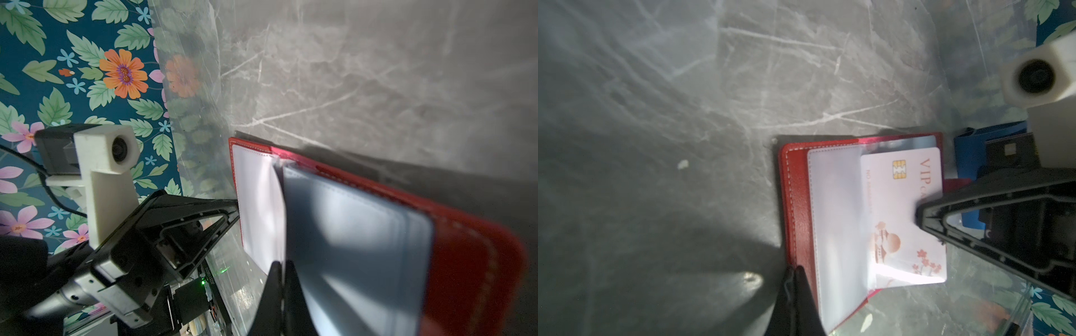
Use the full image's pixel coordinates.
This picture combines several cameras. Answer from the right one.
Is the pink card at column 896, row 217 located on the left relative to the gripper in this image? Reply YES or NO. NO.
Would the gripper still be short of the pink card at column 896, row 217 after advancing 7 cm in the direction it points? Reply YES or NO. NO.
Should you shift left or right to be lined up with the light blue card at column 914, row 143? Right, that's it.
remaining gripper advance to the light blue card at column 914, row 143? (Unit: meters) About 0.060 m, forward only.
